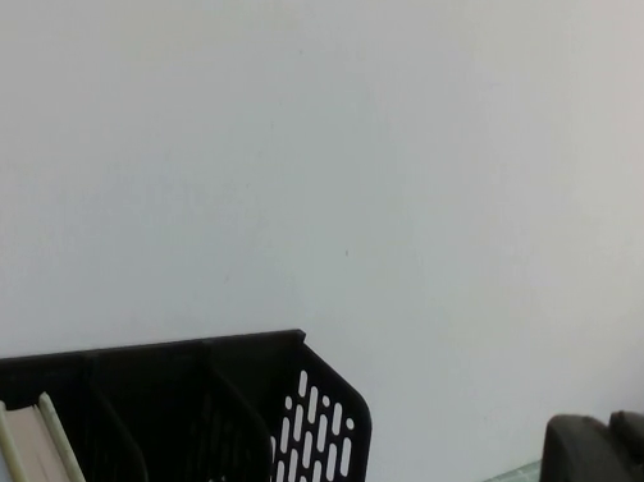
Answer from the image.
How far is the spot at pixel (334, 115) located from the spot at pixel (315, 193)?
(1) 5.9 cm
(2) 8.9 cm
(1)
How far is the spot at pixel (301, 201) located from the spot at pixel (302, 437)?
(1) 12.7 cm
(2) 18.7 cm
(2)
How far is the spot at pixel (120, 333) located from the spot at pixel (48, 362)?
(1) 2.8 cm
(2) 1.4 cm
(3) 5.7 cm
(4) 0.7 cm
(3)
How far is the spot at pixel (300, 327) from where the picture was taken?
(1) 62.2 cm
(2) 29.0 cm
(1)
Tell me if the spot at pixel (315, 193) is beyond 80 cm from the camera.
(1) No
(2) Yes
(1)
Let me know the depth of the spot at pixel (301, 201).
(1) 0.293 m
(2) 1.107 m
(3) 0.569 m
(3)
